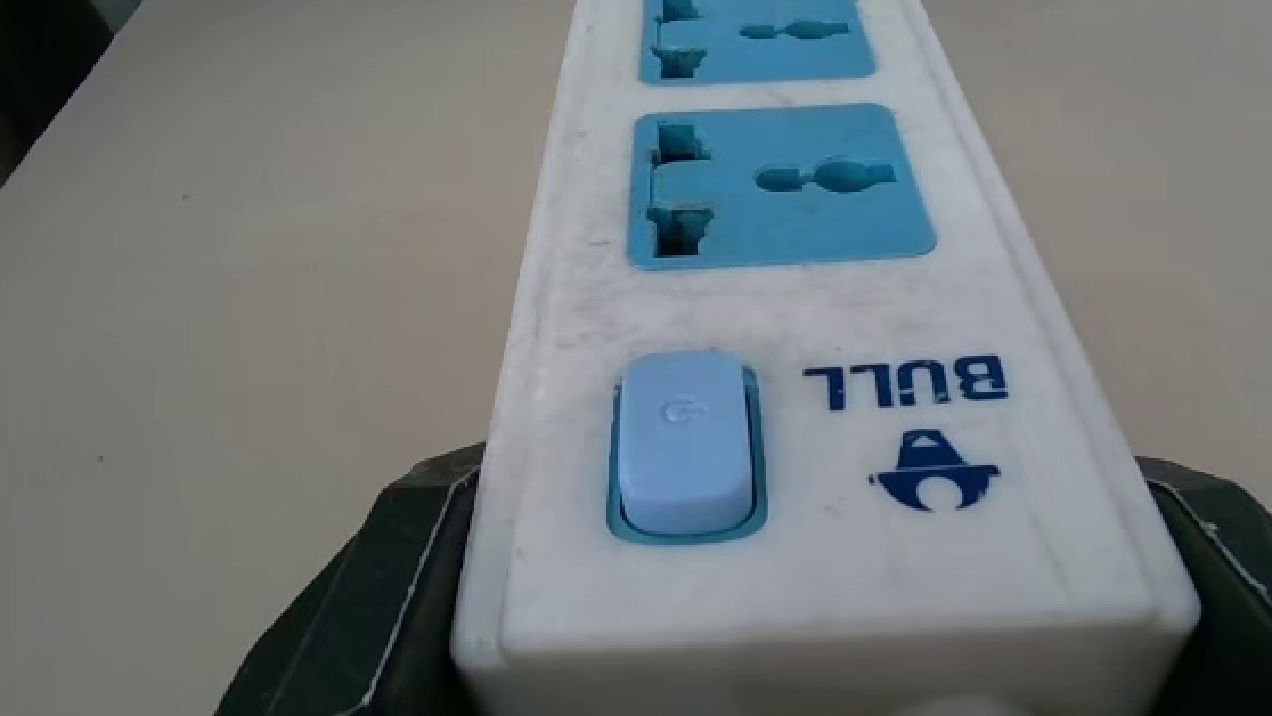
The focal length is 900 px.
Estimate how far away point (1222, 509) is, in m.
0.071
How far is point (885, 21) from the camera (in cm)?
13.1
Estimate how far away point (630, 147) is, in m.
0.107
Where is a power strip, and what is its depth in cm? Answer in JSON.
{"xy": [817, 552], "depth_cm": 6.6}
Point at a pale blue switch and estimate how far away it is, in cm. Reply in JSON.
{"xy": [687, 473], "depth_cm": 6.8}
